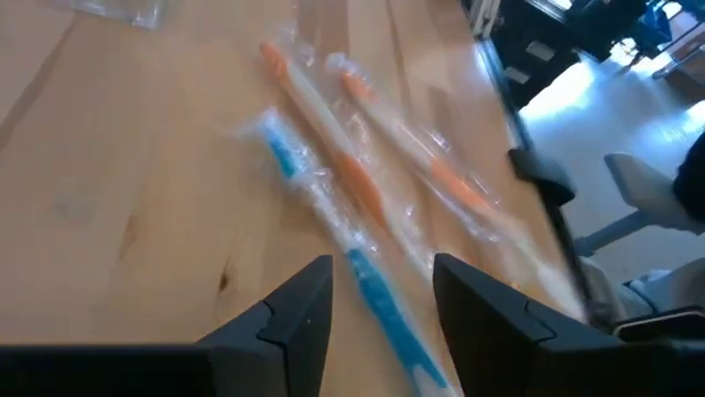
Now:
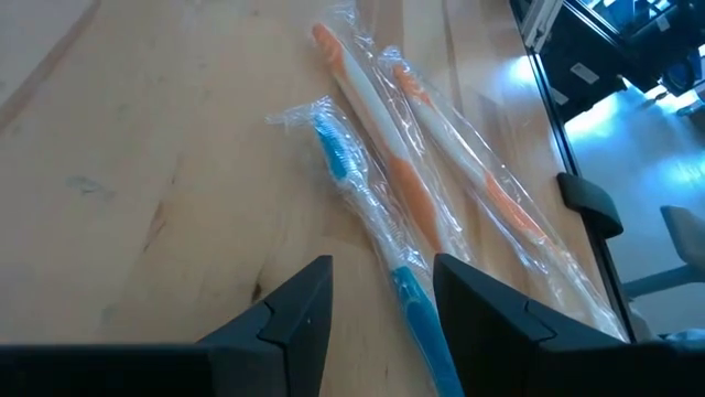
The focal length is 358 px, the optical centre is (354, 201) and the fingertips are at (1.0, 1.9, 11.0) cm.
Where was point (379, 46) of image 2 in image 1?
[322, 55]
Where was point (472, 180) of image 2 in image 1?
[418, 164]
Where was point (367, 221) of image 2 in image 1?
[319, 211]
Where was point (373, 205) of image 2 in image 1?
[324, 197]
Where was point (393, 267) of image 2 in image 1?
[346, 249]
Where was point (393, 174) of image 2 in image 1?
[341, 167]
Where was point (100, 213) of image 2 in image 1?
[80, 228]
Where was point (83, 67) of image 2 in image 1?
[57, 103]
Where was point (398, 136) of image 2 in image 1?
[343, 134]
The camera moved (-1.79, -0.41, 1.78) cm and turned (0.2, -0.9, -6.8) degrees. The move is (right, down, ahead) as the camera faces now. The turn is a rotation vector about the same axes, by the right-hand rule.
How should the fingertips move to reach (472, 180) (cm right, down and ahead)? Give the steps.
In image 1: (418, 164)
Lens distortion: small
With the camera's turn undone = (418, 164) rotated by (-0.2, 0.9, 6.8) degrees = (428, 173)
Disparity in x = 428 - 472 = -44 px
Pixels from centre = 428 - 354 = 74 px
Depth = (focal length × move right - pixels from centre × move ahead) / disparity = (358 × (-1.79) - 74 × 1.78) / (-44) = (-640.82 - 131.72) / (-44) = -772.54 / (-44) = 17.6 cm
Right of the camera = (x - centre x) × depth / focal length = (472 - 354) × 17.6 / 358 = 5.8 cm
Down from the camera = (y - centre y) × depth / focal length = (180 - 201) × 17.6 / 358 = -1.0 cm
From the fingertips = (right, down, depth) - fingertips = (5.8, -1.0, 17.6) - (1.0, 1.9, 11.0) = (4.8, -2.9, 6.6) cm
If I closed now, would that point be between the fingertips? no
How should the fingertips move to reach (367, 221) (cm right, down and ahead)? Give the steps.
In image 1: (319, 211)
Lens distortion: small
With the camera's turn undone = (319, 211) rotated by (-0.2, 0.9, 6.8) degrees = (324, 208)
Disparity in x = 324 - 367 = -43 px
Pixels from centre = 324 - 354 = -30 px
Depth = (focal length × move right - pixels from centre × move ahead) / disparity = (358 × (-1.79) - (-30) × 1.78) / (-43) = (-640.82 - (-53.4)) / (-43) = -587.42 / (-43) = 13.7 cm
Right of the camera = (x - centre x) × depth / focal length = (367 - 354) × 13.7 / 358 = 0.5 cm
Down from the camera = (y - centre y) × depth / focal length = (221 - 201) × 13.7 / 358 = 0.8 cm
From the fingertips = (right, down, depth) - fingertips = (0.5, 0.8, 13.7) - (1.0, 1.9, 11.0) = (-0.5, -1.1, 2.7) cm
If I closed now, would that point be between the fingertips? no
